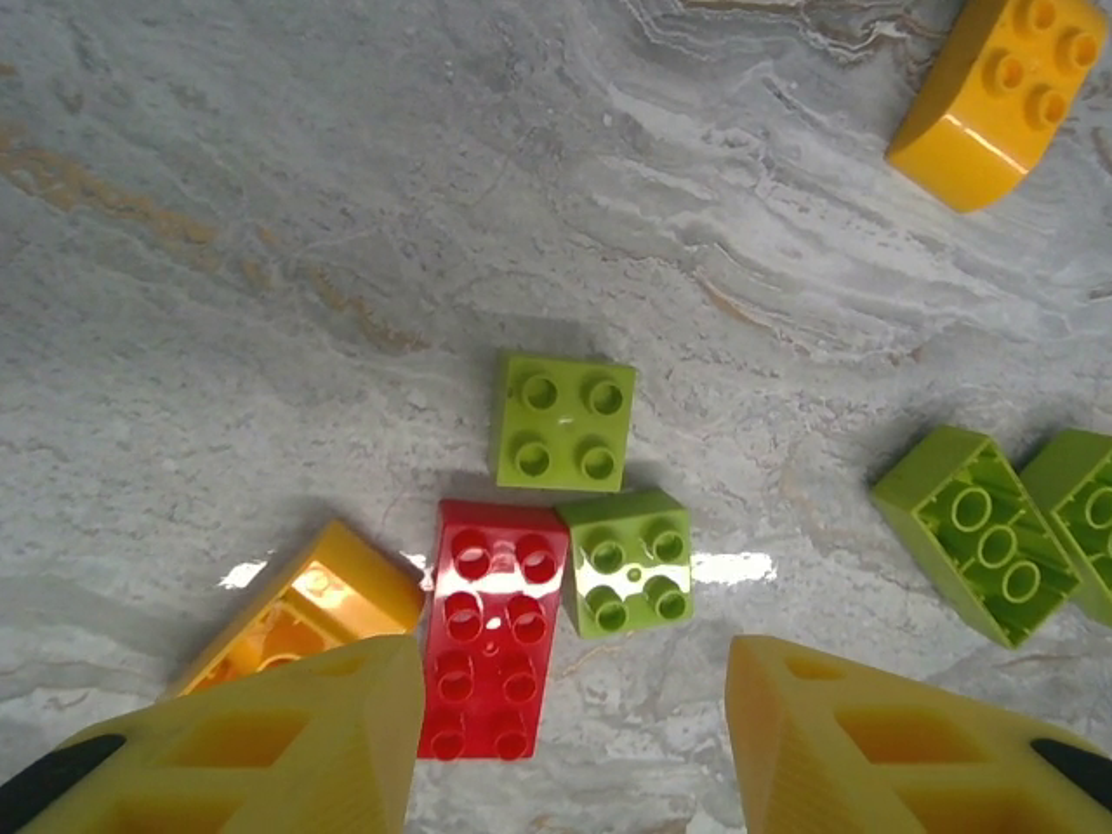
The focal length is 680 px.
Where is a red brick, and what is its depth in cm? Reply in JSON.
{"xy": [494, 629], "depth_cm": 17.0}
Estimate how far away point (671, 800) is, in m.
0.214
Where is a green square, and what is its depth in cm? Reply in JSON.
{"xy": [567, 423], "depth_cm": 16.3}
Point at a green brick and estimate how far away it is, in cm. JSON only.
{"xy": [621, 560], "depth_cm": 16.9}
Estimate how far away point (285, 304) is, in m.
0.163
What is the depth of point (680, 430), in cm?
19.2
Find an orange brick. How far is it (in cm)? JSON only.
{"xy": [294, 617], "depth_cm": 15.5}
